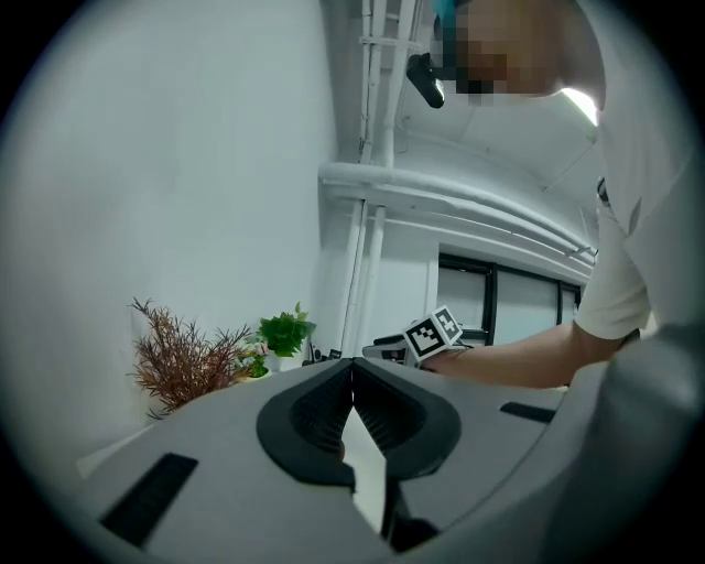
Q: Estimate how far from the lens the spot at pixel (237, 192) is. No need to be exact.
A: about 43 centimeters
Q: Estimate how far from the lens the spot at pixel (339, 322) is. No need to be exact.
A: about 127 centimeters
Q: Estimate how far from the lens the spot at pixel (354, 401) is. No need to be exact.
A: about 10 centimeters
